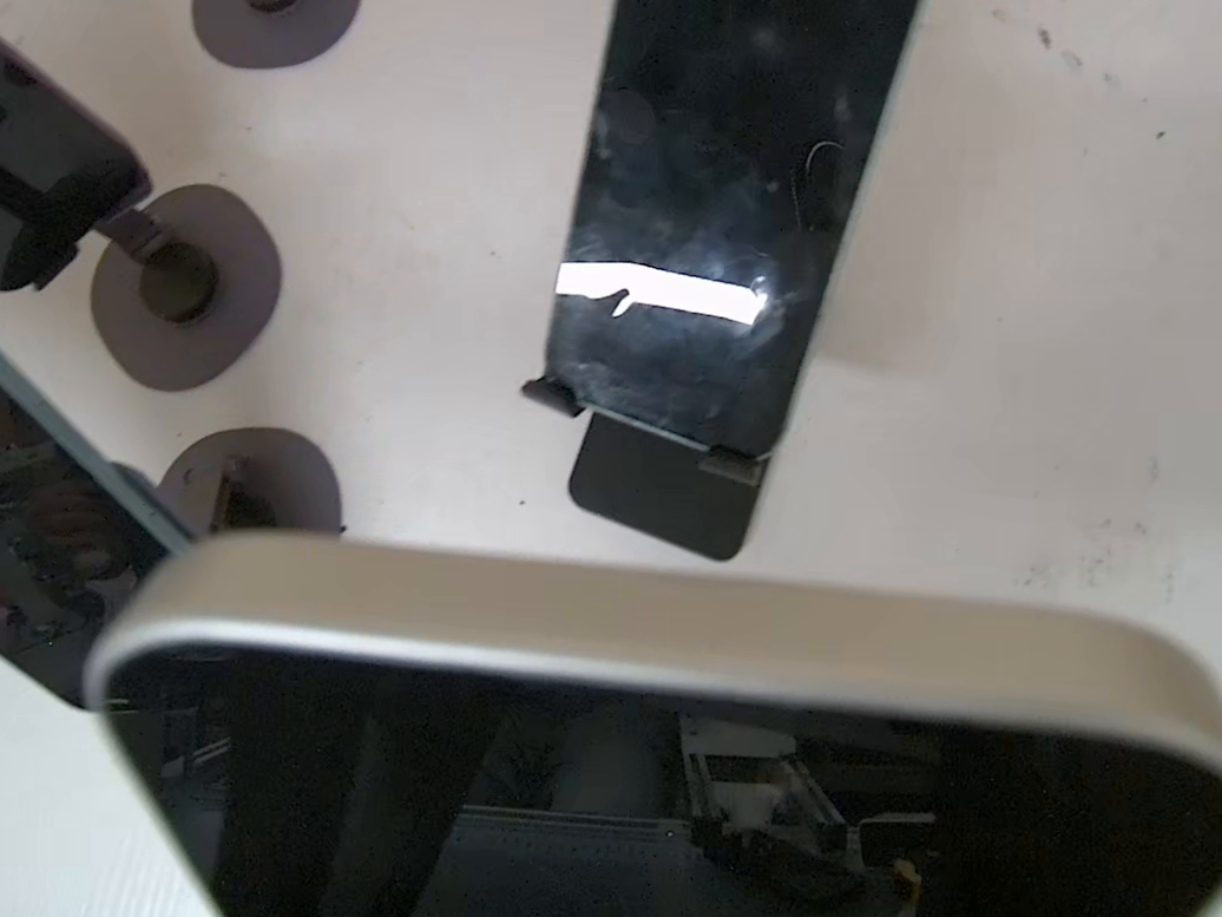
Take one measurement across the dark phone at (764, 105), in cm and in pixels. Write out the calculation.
Physical size ≈ 6.8 cm
Endpoints: (603, 69), (876, 130)
Size in the image = sqrt((876 - 603)^2 + (130 - 69)^2) = 280 px
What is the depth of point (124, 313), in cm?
34.4
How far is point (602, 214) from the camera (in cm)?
20.8
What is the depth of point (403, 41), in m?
0.354
